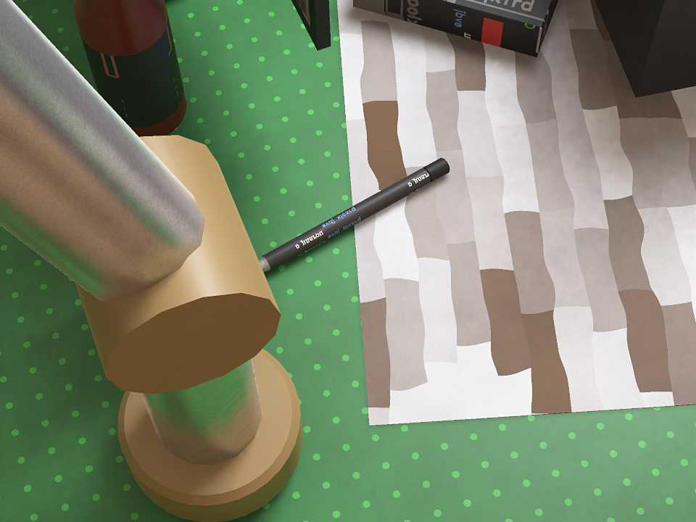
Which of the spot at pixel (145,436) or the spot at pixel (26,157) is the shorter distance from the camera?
The spot at pixel (26,157).
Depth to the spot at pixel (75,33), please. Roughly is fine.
827 mm.
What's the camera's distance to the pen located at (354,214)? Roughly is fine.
743 mm.
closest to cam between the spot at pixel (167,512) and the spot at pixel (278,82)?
The spot at pixel (167,512).
